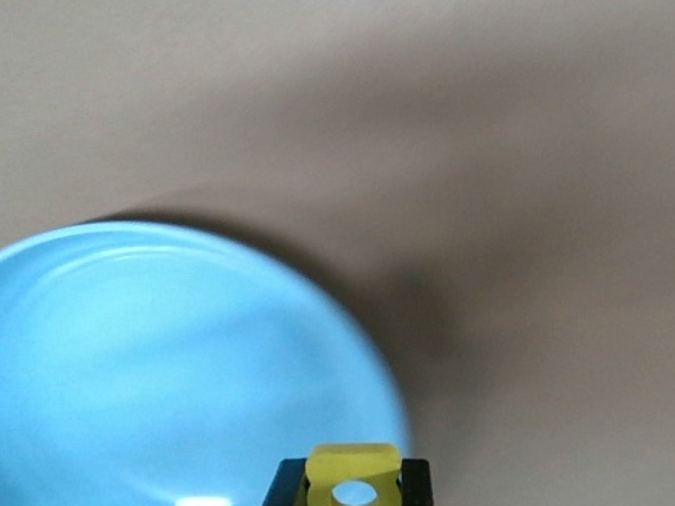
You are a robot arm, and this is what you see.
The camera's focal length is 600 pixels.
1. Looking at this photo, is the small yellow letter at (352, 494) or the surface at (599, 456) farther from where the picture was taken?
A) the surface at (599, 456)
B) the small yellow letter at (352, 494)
A
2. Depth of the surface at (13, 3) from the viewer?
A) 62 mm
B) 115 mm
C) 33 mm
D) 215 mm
D
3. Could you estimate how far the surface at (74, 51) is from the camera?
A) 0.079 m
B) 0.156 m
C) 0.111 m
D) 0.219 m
D
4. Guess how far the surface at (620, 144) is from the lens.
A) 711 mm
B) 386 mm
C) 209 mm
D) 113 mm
C
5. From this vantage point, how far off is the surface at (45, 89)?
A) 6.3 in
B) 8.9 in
B
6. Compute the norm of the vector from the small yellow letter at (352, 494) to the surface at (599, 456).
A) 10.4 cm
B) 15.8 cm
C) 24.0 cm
B
